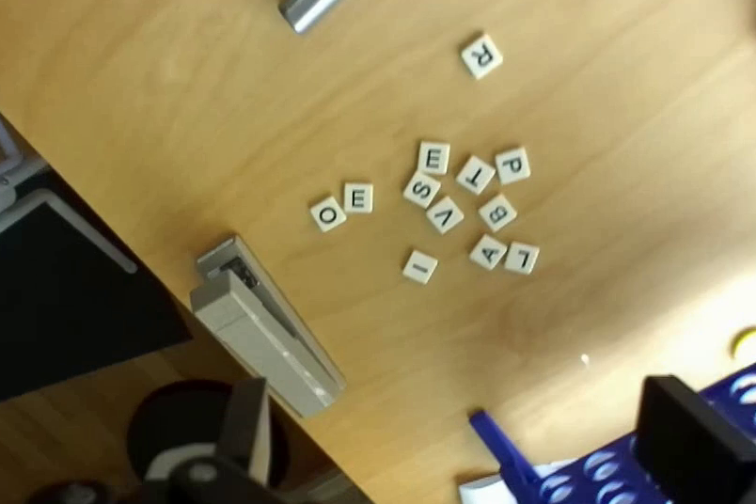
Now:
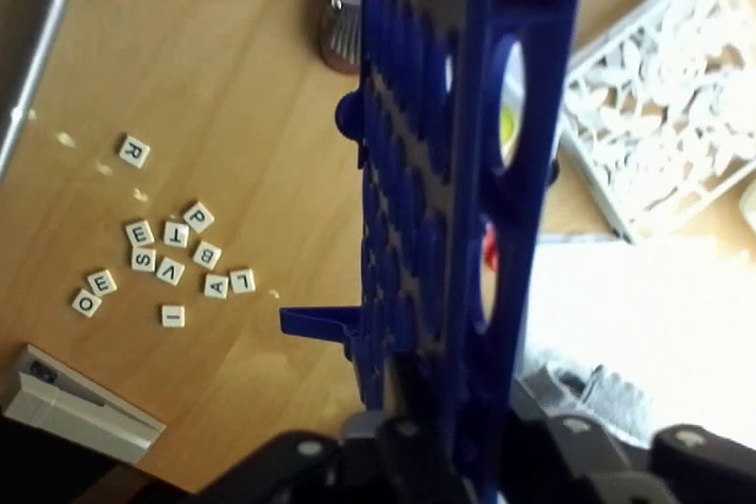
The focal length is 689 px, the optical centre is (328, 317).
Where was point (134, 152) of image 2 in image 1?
[482, 58]
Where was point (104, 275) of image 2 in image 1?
[366, 190]
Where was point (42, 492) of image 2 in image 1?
[69, 349]
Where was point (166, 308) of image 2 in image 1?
[417, 255]
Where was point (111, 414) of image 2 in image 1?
[299, 350]
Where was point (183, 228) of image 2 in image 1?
[489, 171]
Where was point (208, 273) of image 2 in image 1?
[487, 233]
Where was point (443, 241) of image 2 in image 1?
moved
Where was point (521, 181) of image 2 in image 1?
moved
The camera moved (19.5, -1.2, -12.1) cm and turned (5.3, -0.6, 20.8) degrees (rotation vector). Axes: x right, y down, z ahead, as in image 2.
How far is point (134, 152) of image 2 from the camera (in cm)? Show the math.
In image 1: (482, 58)
Lens distortion: small
With the camera's turn undone = (482, 58) rotated by (-5.3, 0.6, -20.8) degrees = (397, 89)
Parallax in x = 397 - 134 = 263 px
Pixels from centre = 397 - 328 = 69 px
Depth = (focal length · move right - pixels from centre · move ahead) / parallax = (689 · 19.5 - 69 · (-12.1)) / 263 = (13435.5 - (-834.9)) / 263 = 14270.4 / 263 = 54.3 cm
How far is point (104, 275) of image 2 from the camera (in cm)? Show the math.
In image 1: (366, 190)
Lens distortion: small
With the camera's turn undone = (366, 190) rotated by (-5.3, 0.6, -20.8) degrees = (337, 247)
Parallax in x = 337 - 104 = 233 px
Pixels from centre = 337 - 328 = 9 px
Depth = (focal length · move right - pixels from centre · move ahead) / parallax = (689 · 19.5 - 9 · (-12.1)) / 233 = (13435.5 - (-108.9)) / 233 = 13544.4 / 233 = 58.1 cm
